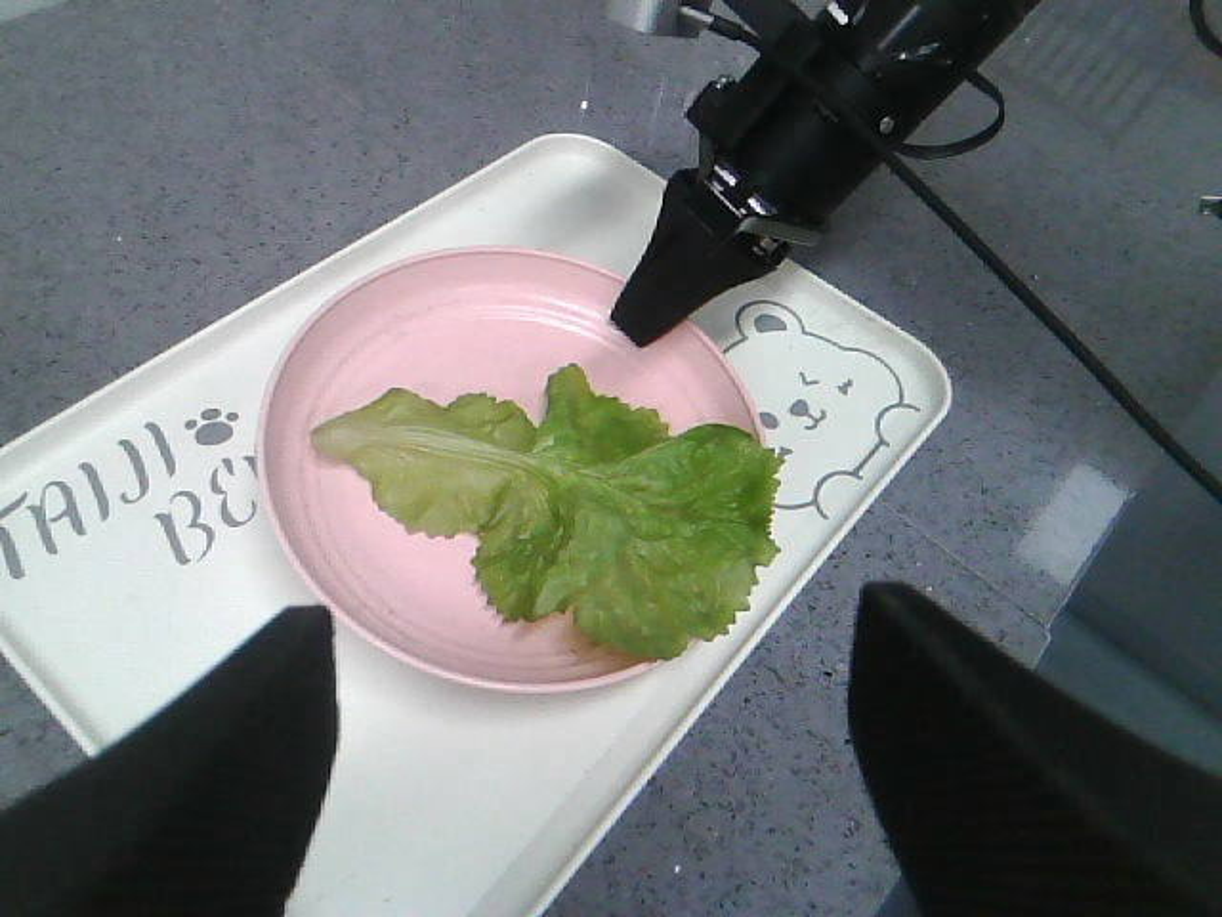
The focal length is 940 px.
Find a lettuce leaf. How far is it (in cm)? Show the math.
Pixel: (621, 524)
Endpoints: (344, 415), (755, 575)
Apparent size = sqrt((755 - 344)^2 + (575 - 415)^2) = 441 px
Real size: about 17.2 cm
Distance = focal length * real size / apparent size = 940 * 17.2 / 441 = 36.7 cm
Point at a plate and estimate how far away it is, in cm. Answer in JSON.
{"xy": [443, 325], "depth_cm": 44.9}
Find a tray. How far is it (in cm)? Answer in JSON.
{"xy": [142, 562], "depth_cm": 36.0}
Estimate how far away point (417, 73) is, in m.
0.581
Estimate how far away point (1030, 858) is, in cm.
7.9
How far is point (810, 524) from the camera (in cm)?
40.8
